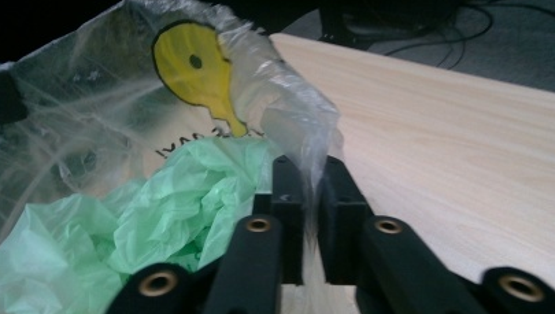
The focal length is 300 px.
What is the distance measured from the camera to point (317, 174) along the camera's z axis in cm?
9.5

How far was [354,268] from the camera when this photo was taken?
7.7 cm

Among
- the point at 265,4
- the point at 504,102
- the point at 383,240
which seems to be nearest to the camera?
the point at 383,240

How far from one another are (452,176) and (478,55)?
1363mm

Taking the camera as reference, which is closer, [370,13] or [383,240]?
[383,240]

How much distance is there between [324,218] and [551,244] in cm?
23.9

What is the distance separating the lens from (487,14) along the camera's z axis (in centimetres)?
147.7

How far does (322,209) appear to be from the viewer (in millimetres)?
84

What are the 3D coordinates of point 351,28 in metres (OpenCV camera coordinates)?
(0.395, -0.688, 1.583)

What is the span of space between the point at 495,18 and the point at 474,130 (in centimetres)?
157.3

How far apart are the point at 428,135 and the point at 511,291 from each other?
0.282m

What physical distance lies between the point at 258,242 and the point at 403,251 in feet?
0.098

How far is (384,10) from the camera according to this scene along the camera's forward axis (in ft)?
4.848

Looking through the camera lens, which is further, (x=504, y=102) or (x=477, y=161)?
(x=504, y=102)

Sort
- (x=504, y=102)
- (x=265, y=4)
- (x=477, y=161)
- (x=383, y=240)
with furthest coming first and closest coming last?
1. (x=265, y=4)
2. (x=504, y=102)
3. (x=477, y=161)
4. (x=383, y=240)

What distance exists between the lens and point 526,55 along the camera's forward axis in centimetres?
124.4

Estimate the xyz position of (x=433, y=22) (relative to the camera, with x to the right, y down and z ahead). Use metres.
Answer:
(0.770, -0.662, 1.459)

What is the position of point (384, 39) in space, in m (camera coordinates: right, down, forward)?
(0.566, -0.624, 1.570)

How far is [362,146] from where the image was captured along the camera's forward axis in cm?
32.3

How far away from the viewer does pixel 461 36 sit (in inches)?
56.36

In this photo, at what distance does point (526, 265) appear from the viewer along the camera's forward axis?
0.216 meters

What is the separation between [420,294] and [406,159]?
0.270 m

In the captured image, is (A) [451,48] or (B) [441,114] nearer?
(B) [441,114]
